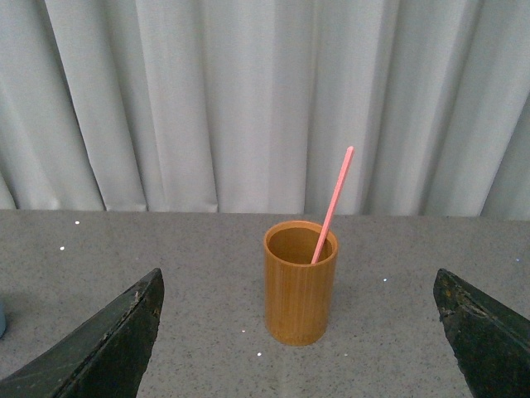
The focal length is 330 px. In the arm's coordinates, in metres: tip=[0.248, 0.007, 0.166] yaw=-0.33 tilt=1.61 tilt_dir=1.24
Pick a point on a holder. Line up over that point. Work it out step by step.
Holder: pixel (300, 286)
Going straight down, the gripper lands: below the picture
Gap right in the picture ≈ 0.024 m
Gap up in the picture ≈ 0.188 m
Picture right, in the arm's axes = (cos(yaw), sin(yaw)) = (cos(-0.33), sin(-0.33)) = (0.946, -0.324)
Picture up, in the arm's axes = (-sin(yaw), cos(yaw)) = (0.324, 0.946)
Move = gap right · picture right + gap up · picture up = 0.024 · (0.946, -0.324) + 0.188 · (0.324, 0.946) = (0.084, 0.170) m
New position = tip + move = (0.248, 0.007) + (0.084, 0.170) = (0.332, 0.177) m
Length of the move = √(0.084² + 0.170²) = 0.190 m
Lined up to begin with (within 0.02 m)? 0.190 ≥ 0.02, so no
